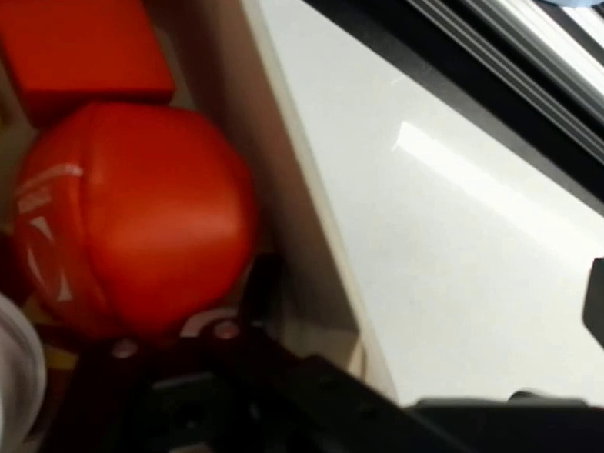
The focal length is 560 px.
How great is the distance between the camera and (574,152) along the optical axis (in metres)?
0.293

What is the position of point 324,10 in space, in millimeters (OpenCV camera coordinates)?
(10, -95, 246)

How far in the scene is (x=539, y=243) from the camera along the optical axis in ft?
0.758

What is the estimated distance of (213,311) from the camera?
139mm

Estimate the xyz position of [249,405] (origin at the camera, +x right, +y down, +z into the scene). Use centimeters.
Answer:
(-0.9, 3.2, 10.3)

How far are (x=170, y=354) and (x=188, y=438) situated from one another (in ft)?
0.057

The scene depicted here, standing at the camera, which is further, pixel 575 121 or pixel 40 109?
pixel 575 121

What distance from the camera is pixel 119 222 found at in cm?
12.6

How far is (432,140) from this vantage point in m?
0.214

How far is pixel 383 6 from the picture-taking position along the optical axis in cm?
25.8

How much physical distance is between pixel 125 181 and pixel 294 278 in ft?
0.188

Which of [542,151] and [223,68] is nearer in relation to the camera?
[223,68]

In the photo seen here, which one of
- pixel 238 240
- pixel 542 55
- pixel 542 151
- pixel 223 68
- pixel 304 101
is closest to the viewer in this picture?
pixel 238 240

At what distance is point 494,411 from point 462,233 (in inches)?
5.05

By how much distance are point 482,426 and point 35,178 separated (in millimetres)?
110

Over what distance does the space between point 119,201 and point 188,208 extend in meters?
0.015

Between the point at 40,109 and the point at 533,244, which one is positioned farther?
the point at 533,244

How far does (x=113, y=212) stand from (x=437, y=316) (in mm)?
128

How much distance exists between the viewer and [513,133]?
278 millimetres

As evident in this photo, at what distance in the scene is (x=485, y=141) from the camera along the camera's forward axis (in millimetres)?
226

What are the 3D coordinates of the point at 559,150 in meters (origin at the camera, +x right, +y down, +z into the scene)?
(0.135, -0.040, 0.289)

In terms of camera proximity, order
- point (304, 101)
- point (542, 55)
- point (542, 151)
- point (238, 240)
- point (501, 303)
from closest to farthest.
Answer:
point (238, 240) → point (304, 101) → point (501, 303) → point (542, 55) → point (542, 151)

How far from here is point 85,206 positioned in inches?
4.96
